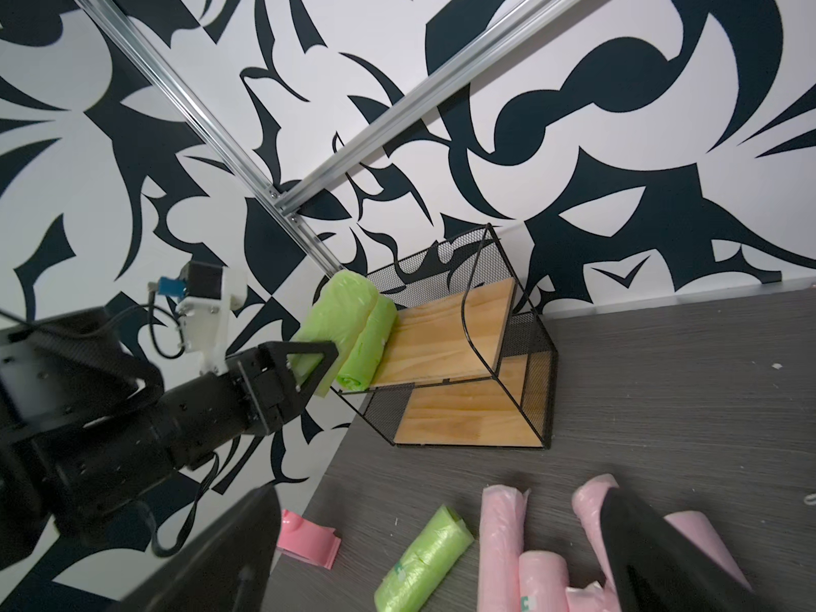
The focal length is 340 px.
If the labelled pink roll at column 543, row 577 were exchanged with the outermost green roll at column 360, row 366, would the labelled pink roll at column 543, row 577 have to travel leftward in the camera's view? yes
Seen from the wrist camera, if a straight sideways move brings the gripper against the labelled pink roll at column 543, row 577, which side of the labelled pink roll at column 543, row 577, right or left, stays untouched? right
